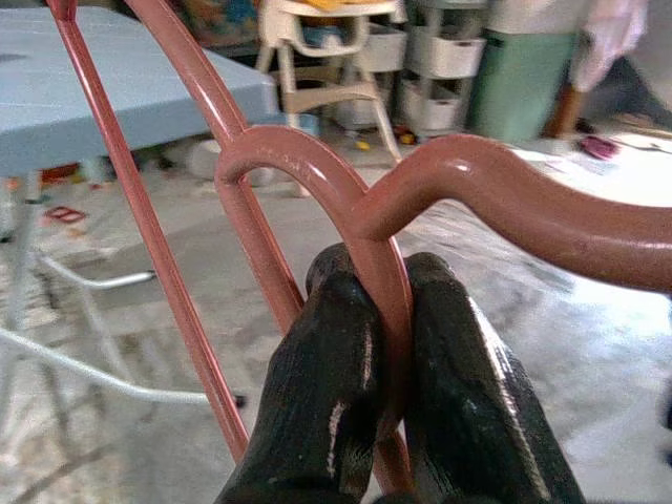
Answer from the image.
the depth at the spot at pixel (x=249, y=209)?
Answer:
From the lens, the spot at pixel (x=249, y=209) is about 9.5 centimeters away.
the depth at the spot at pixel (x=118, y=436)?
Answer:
From the lens, the spot at pixel (x=118, y=436) is about 88.7 centimeters away.
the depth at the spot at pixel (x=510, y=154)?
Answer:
From the lens, the spot at pixel (x=510, y=154) is about 5.9 centimeters away.
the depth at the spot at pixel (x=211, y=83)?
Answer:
From the lens, the spot at pixel (x=211, y=83) is about 9.2 centimeters away.
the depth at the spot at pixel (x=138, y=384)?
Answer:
From the lens, the spot at pixel (x=138, y=384) is about 97.6 centimeters away.
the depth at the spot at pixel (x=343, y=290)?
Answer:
From the lens, the spot at pixel (x=343, y=290) is about 7.0 centimeters away.
